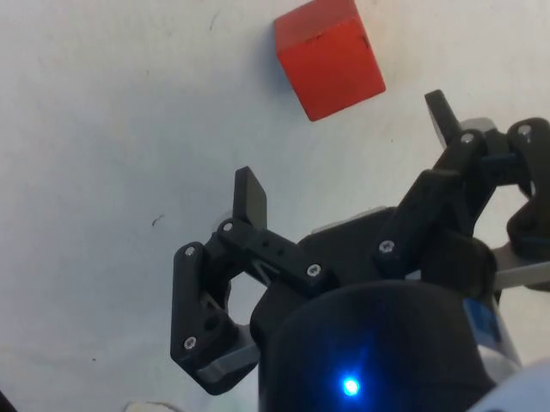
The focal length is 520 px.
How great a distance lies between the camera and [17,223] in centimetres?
43.0

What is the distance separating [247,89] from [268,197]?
9.5 centimetres

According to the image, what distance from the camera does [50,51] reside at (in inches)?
13.21

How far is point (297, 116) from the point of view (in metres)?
0.37

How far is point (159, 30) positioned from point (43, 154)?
134 mm

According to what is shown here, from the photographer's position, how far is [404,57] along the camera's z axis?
0.34m

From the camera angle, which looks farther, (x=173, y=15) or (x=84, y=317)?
(x=84, y=317)

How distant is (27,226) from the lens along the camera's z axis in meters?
0.43

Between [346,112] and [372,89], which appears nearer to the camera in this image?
[372,89]

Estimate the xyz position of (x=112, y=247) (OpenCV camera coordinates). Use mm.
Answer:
(-141, 28, 450)

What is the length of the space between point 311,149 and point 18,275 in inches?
11.34

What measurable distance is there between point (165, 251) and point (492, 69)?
292mm

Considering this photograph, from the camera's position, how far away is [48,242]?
444 mm

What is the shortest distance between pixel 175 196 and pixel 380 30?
19.6cm

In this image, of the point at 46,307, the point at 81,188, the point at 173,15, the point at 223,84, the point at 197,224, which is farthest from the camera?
the point at 46,307

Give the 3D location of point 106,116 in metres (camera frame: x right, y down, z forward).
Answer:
(-0.119, -0.069, 0.367)

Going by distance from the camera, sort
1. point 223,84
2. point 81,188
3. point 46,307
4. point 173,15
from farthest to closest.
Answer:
1. point 46,307
2. point 81,188
3. point 223,84
4. point 173,15

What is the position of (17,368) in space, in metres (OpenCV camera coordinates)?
(-0.277, 0.164, 0.564)

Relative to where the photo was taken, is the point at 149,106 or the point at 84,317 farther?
the point at 84,317

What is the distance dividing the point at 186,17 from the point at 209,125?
7.7 centimetres

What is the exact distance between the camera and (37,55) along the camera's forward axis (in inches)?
13.28

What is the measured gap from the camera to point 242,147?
386mm

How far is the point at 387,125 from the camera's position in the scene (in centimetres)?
37.7
